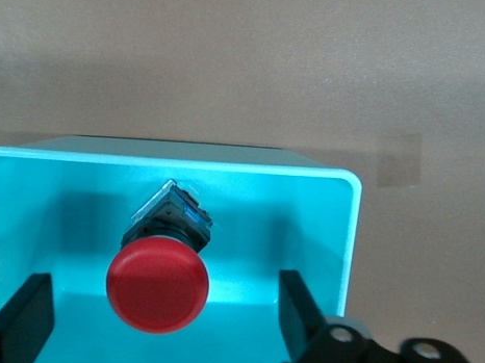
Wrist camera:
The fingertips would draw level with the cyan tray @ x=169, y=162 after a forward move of 0.01 m.
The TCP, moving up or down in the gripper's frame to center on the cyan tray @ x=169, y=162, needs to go 0.05 m up.
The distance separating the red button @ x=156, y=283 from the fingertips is 0.01 m.
